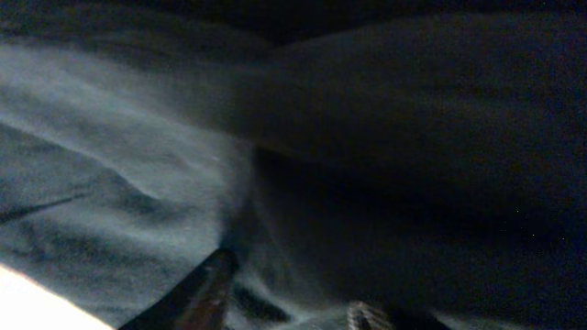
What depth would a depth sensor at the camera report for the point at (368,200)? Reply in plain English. Approximately 87 millimetres.
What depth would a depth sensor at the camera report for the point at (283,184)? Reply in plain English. Approximately 89 millimetres.
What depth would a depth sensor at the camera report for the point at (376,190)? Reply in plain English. Approximately 87 millimetres.
